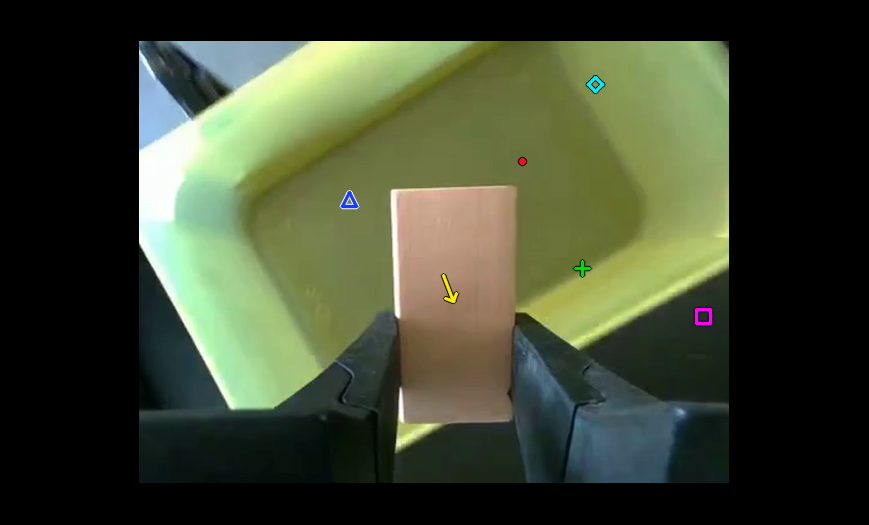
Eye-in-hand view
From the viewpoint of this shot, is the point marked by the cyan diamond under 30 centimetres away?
Yes

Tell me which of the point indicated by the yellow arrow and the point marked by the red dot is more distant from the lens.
The point marked by the red dot

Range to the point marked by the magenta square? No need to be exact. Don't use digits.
Eighteen centimetres

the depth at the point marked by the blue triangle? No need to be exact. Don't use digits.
Eighteen centimetres

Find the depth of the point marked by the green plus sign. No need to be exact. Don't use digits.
Eighteen centimetres

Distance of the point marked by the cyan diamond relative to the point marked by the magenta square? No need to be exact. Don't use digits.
Eleven centimetres

